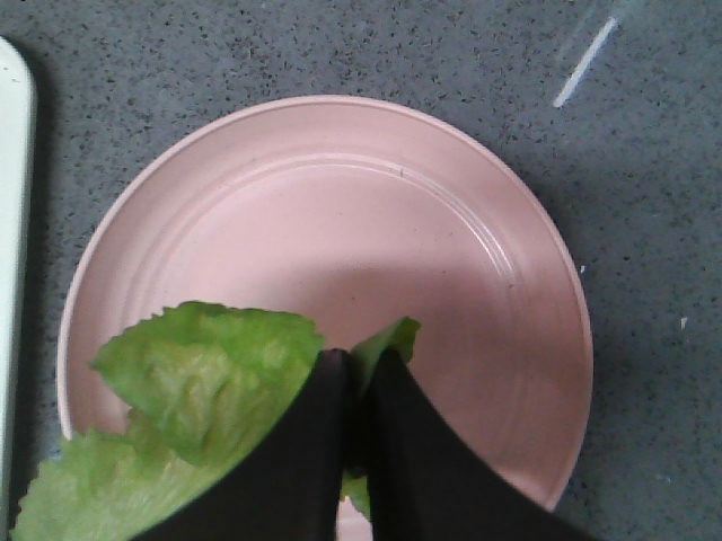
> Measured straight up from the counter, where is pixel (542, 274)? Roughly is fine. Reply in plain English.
Pixel (542, 274) is 23 millimetres above the counter.
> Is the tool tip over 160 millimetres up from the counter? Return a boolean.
False
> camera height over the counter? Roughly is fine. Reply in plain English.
The lens's height over the counter is 243 millimetres.
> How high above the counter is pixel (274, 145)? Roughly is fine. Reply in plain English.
Relative to the counter, the height of pixel (274, 145) is 17 millimetres.
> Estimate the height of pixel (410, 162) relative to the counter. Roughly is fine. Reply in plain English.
Measured up from the counter, pixel (410, 162) is at 17 millimetres.
